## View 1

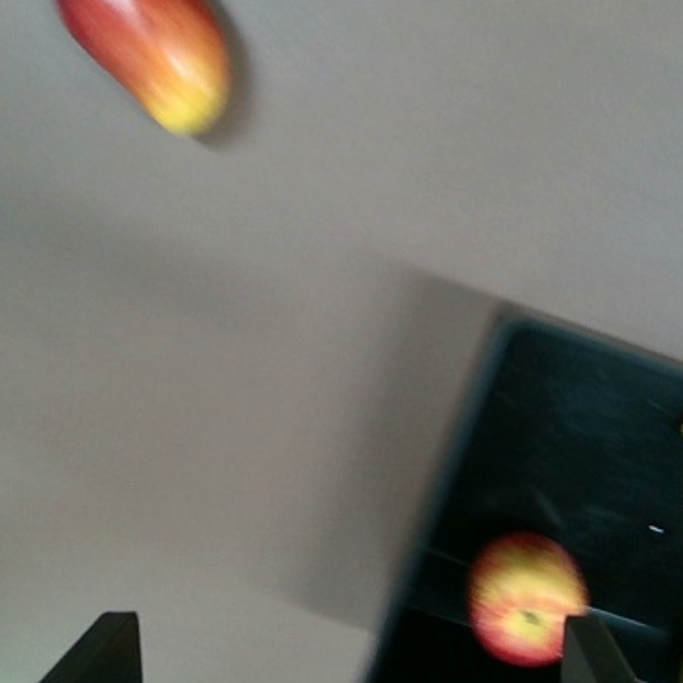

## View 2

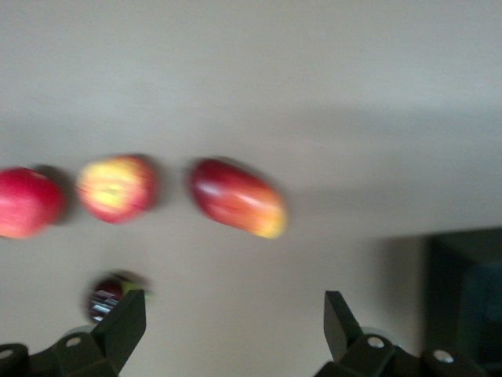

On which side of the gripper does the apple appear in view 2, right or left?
Left
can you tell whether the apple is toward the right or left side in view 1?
Right
